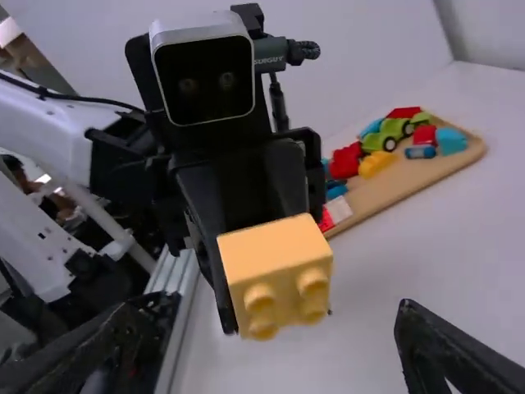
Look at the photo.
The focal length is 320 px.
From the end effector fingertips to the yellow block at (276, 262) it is 1.8 cm.
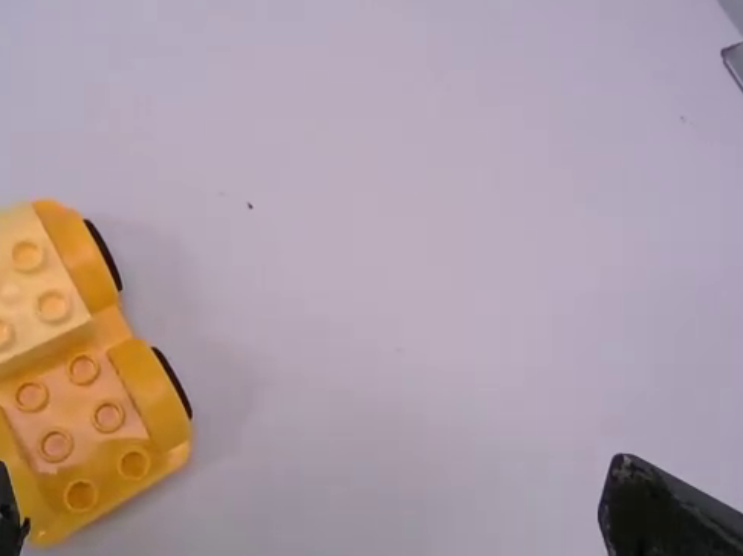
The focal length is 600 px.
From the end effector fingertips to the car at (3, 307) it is 10.6 cm.
